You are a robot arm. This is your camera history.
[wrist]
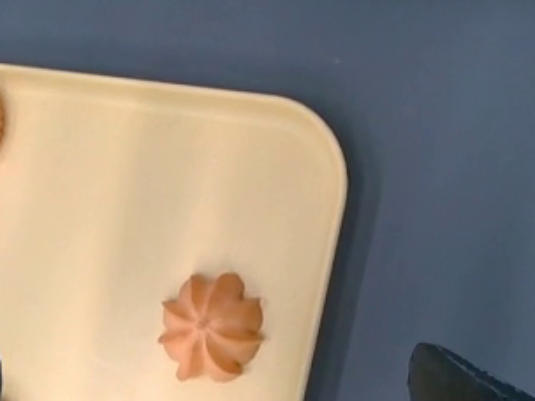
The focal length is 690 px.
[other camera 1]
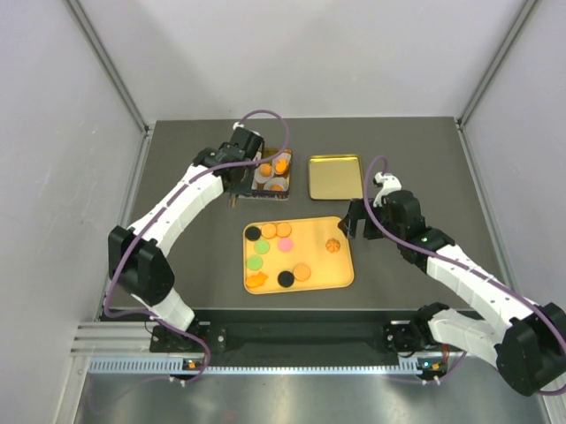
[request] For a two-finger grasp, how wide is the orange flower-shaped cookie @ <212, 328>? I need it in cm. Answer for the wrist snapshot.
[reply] The orange flower-shaped cookie @ <212, 328>: about 3.9cm.
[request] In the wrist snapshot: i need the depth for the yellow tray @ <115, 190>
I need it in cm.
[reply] Depth: 29.3cm.
